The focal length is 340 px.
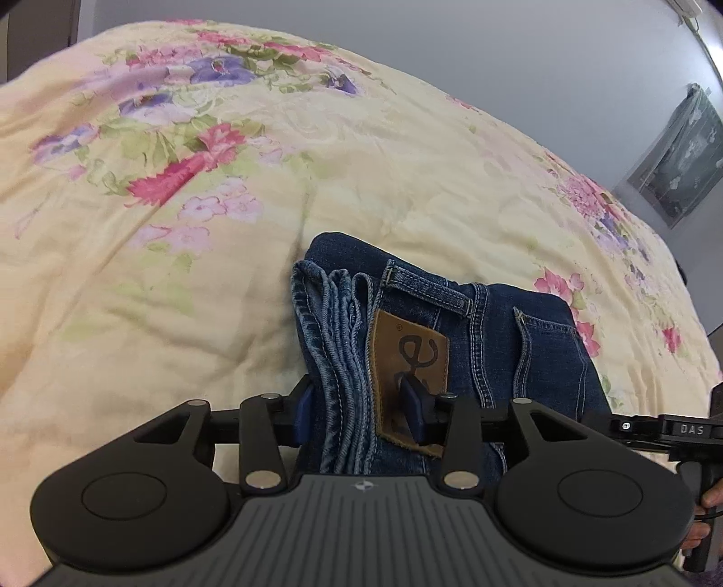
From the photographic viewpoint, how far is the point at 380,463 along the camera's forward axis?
13.9 centimetres

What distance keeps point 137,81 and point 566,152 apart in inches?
86.62

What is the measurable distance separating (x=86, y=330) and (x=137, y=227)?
3.00 inches

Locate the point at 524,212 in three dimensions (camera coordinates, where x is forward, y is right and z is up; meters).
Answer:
(0.404, 0.217, 0.120)

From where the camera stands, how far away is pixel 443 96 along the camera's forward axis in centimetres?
62.3

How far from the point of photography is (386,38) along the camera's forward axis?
132.1 cm

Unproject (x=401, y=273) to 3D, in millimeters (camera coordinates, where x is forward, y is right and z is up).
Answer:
(190, 22, 16)

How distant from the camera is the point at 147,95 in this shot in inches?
10.04

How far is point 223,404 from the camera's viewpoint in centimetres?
14.5

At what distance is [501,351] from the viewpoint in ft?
0.661

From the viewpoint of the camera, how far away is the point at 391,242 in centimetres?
26.3

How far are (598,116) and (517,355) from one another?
7.035ft

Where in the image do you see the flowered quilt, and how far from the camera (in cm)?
[180, 225], 18.3 cm

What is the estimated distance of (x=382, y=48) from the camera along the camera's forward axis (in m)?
1.369

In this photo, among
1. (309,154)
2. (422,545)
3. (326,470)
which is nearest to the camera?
(422,545)

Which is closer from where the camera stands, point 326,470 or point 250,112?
point 326,470

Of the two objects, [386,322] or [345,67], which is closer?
[386,322]

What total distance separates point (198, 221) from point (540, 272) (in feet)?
1.122
